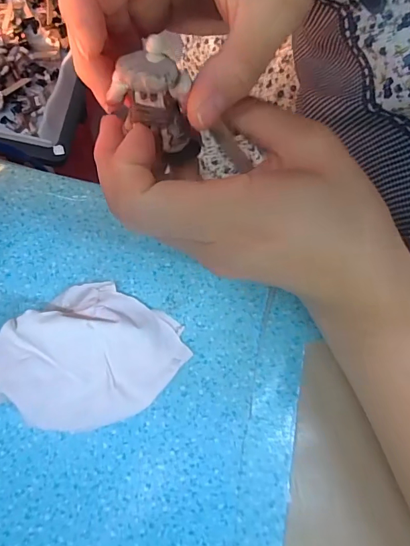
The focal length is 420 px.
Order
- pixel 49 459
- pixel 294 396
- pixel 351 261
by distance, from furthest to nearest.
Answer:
1. pixel 294 396
2. pixel 49 459
3. pixel 351 261

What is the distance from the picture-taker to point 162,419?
0.252m

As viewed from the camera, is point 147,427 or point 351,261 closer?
point 351,261

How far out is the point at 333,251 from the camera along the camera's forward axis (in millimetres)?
171

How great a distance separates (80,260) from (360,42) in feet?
0.669

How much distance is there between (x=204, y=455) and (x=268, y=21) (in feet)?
0.714

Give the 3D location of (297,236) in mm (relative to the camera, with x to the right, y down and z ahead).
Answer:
(33, -16, 161)

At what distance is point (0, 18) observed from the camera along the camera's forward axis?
54.6 cm

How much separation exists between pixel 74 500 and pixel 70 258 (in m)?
0.126

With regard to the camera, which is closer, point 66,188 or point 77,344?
point 77,344

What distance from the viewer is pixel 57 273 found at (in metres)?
0.250

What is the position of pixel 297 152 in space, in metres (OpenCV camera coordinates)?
(0.036, -0.052, 0.172)

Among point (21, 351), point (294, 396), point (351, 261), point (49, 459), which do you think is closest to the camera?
point (351, 261)

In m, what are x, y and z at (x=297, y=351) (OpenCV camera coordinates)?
(0.050, 0.039, 0.267)

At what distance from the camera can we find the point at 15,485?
237 mm

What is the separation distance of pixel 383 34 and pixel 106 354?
0.221 m

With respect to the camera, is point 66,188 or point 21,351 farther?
point 66,188

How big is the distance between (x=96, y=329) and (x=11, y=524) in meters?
0.108

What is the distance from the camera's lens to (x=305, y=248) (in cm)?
16.5

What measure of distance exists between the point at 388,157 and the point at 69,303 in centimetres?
19.5

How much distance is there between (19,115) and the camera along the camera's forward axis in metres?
0.532

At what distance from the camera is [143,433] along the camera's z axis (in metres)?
0.250

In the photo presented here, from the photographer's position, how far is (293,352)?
266 millimetres
